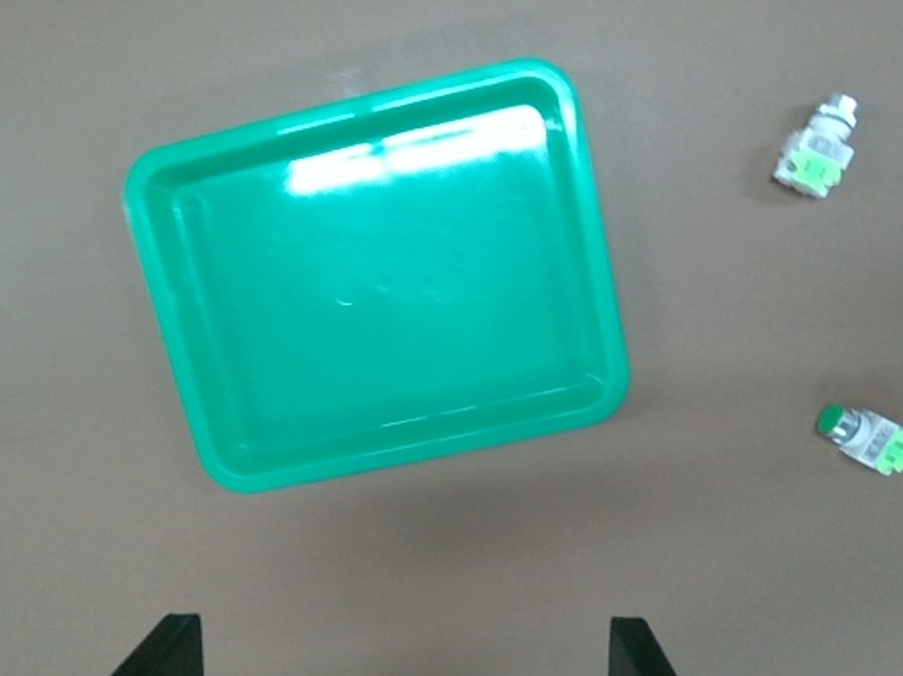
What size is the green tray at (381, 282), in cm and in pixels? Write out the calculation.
Physical size ≈ 32.9 cm
Edge pixels: (163, 332), (601, 230)
Apparent size = √((601 − 163)² + (332 − 230)²) = 450 px
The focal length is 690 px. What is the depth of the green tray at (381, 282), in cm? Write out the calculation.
Depth = focal length × physical size / apparent size = 690 × 32.9 / 450 = 50.4 cm
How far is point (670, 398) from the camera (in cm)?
54.3
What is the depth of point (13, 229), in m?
0.536
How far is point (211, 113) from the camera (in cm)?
51.2
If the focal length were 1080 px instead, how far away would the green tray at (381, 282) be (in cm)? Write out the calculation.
Depth = focal length × physical size / apparent size = 1080 × 32.9 / 450 = 79.0 cm
